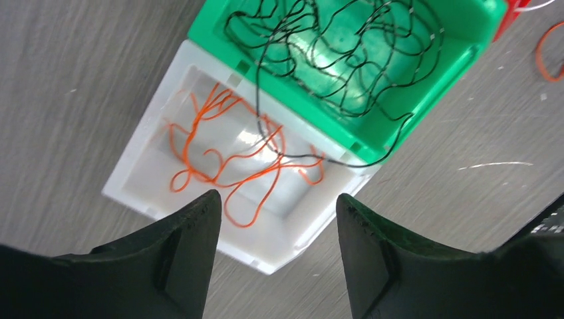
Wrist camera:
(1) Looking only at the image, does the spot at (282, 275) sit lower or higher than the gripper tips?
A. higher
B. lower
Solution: B.
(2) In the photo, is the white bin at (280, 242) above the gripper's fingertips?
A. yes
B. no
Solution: B.
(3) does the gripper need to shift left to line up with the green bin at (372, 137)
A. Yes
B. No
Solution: B.
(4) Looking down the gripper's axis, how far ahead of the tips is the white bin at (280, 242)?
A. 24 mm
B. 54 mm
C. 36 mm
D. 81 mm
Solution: C.
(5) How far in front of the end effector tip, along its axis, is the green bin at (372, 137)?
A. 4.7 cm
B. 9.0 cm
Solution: B.
